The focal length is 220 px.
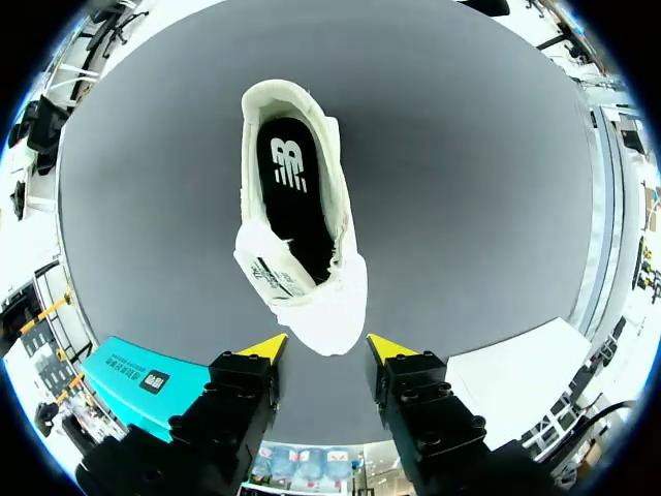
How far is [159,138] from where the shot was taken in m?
0.220

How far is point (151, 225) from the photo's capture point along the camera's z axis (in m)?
0.256

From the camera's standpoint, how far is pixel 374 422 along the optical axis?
1.171 feet

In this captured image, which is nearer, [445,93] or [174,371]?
[445,93]

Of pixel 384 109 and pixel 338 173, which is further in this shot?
pixel 384 109

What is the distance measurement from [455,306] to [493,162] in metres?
0.218

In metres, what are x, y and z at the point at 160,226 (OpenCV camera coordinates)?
(-0.253, -0.040, 0.256)

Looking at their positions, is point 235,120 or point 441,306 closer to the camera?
point 235,120

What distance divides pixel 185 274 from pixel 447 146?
403 millimetres

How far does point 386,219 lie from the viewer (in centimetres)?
24.9

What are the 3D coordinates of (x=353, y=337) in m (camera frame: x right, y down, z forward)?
(0.028, 0.095, 0.235)

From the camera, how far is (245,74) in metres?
0.200

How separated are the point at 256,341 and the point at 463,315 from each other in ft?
1.051

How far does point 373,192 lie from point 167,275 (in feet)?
1.067

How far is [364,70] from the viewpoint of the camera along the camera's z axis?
0.652 feet

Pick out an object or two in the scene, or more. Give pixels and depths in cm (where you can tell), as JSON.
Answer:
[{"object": "tongue", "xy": [271, 277]}, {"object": "black insole", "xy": [287, 190], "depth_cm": 20.6}]

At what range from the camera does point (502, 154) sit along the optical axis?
0.713ft

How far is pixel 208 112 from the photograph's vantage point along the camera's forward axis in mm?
213
